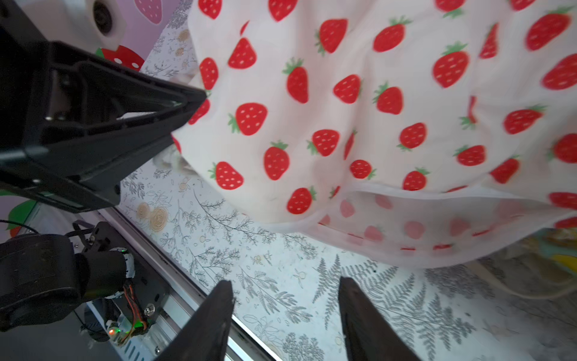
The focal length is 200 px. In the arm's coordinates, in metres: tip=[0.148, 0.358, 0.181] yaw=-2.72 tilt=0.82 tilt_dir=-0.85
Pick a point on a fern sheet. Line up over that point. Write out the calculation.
Fern sheet: pixel (249, 250)
Where the gripper would land: (327, 265)
Gap right in the image ~ -0.107 m
Gap up in the image ~ 0.016 m
Image right, in the arm's axes = (cos(yaw), sin(yaw)) = (cos(-2.72), sin(-2.72)) = (-0.912, -0.409)
Image up, in the arm's axes = (-sin(yaw), cos(yaw)) = (0.409, -0.912)
Move = gap right * image right + gap up * image up = -0.107 * (-0.912, -0.409) + 0.016 * (0.409, -0.912) = (0.104, 0.029) m
Goal = tip + move = (0.148, 0.358) + (0.104, 0.029) = (0.252, 0.387) m
Distance to move = sqrt(0.104**2 + 0.029**2) = 0.108 m
Lined up to begin with (within 0.02 m)? 0.108 >= 0.02, so no
